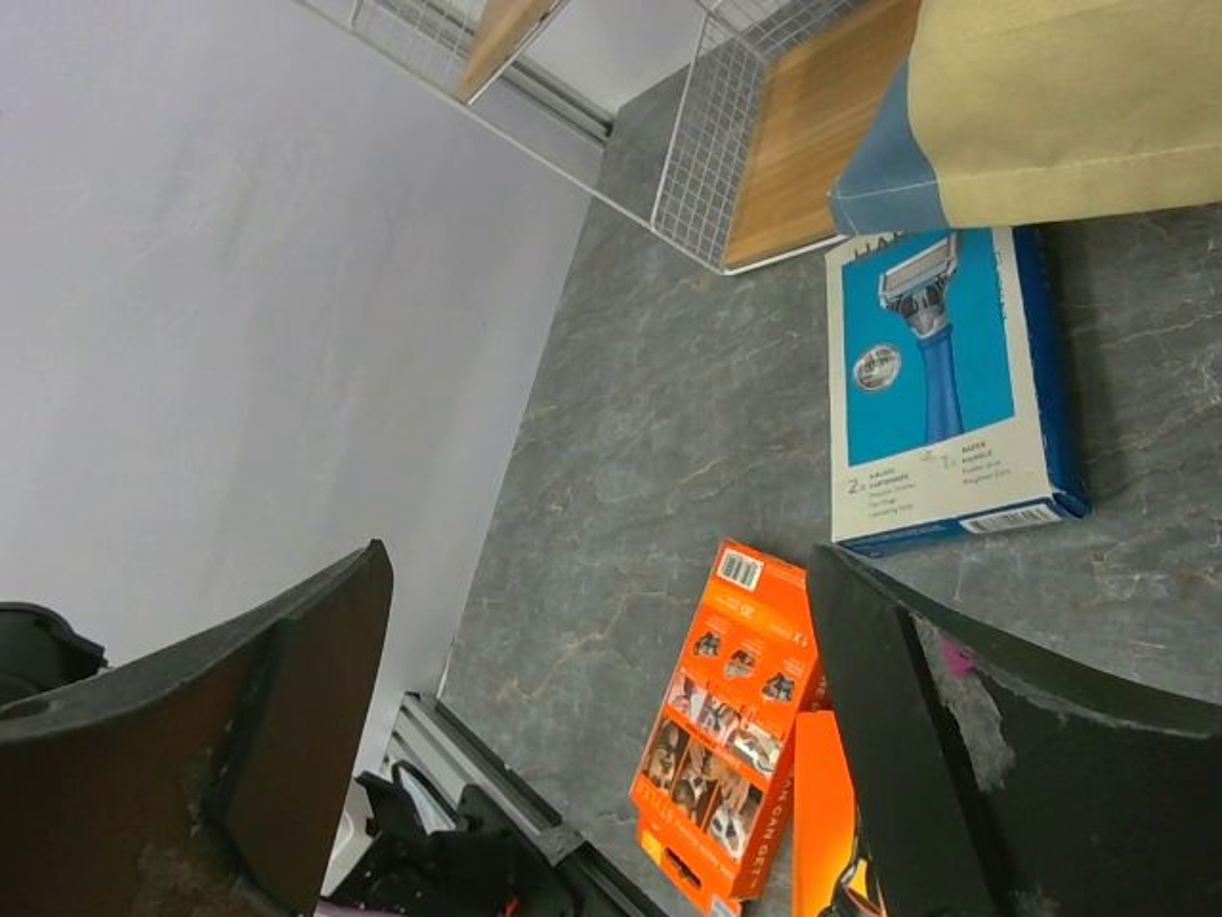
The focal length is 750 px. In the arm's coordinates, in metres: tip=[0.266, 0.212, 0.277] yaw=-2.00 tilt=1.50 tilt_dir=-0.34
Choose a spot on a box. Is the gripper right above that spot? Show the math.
Box: at (951, 444)
Spot straight below the gripper: (1145, 743)
Offset right in the image ≈ -0.020 m
Offset up in the image ≈ 0.136 m
Image right, in the arm's axes = (cos(yaw), sin(yaw)) = (cos(-2.00), sin(-2.00)) = (-0.416, -0.909)
Image up, in the arm's axes = (-sin(yaw), cos(yaw)) = (0.909, -0.416)
Move = offset right × image right + offset up × image up = -0.020 × (-0.416, -0.909) + 0.136 × (0.909, -0.416) = (0.132, -0.038) m
Target = tip + move = (0.266, 0.212) + (0.132, -0.038) = (0.398, 0.174) m
Length of the move = √(0.132² + (-0.038)²) = 0.137 m
Lined up (within 0.02 m)? 0.137 ≥ 0.02, so no
